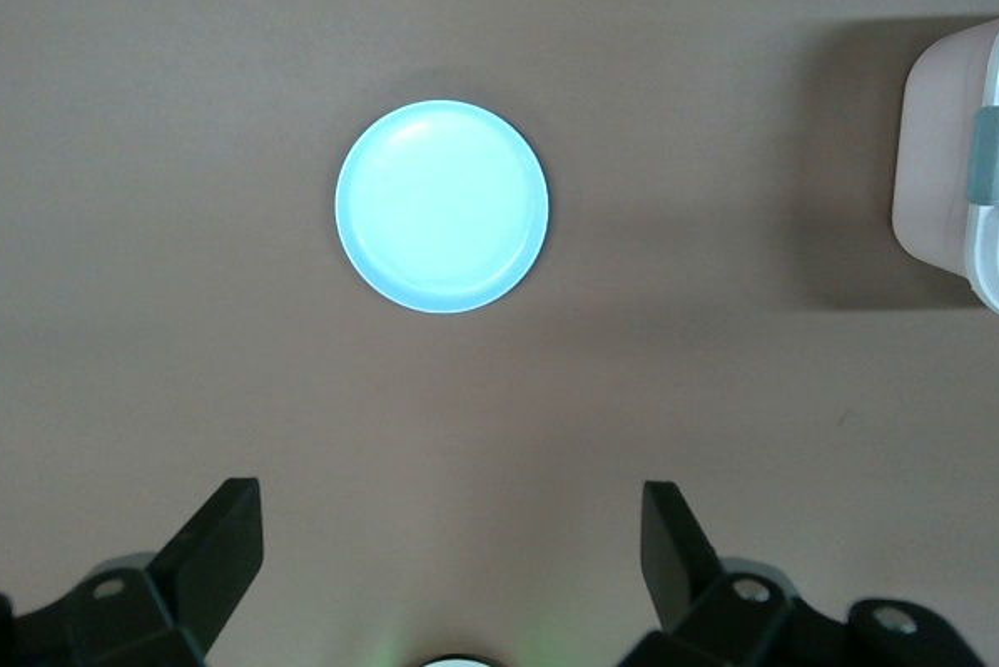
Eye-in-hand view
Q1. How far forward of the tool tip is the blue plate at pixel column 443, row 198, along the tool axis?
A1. Approximately 423 mm.

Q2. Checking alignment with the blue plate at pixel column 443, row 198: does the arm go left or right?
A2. Left, judging by the image.

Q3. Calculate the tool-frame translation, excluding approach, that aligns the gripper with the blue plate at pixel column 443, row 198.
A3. Shift 33 mm left and 92 mm up.

